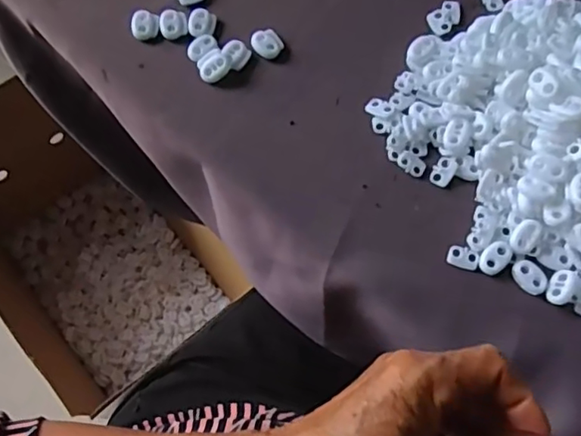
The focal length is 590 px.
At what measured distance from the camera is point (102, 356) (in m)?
0.797

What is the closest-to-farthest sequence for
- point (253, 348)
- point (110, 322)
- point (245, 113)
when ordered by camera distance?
point (245, 113) < point (253, 348) < point (110, 322)

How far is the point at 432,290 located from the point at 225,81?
19.3cm

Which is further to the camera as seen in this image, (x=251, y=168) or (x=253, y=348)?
(x=253, y=348)

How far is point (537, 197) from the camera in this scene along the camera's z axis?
0.377 meters

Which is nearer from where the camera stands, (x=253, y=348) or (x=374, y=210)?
(x=374, y=210)

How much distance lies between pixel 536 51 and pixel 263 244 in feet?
0.701

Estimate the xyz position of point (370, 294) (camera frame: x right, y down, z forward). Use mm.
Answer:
(48, 47, 369)

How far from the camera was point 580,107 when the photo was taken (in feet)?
1.208

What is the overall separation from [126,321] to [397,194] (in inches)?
21.82

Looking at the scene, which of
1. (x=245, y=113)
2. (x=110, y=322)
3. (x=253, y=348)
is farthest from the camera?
(x=110, y=322)

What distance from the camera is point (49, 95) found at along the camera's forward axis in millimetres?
470

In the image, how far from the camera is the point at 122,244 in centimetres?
88.1

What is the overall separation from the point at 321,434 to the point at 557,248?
0.209 metres

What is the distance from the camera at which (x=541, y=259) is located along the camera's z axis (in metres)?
0.382

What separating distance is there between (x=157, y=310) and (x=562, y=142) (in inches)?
23.91

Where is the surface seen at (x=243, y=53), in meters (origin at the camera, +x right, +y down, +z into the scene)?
(-0.033, -0.113, 0.411)

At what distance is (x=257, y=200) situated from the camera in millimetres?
385

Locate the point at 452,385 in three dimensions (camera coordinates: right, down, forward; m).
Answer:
(0.068, 0.072, 0.258)

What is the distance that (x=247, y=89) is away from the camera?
407 millimetres

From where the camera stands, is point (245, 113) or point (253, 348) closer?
point (245, 113)

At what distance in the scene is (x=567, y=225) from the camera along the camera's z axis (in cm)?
37.8

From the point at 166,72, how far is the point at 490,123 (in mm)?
215
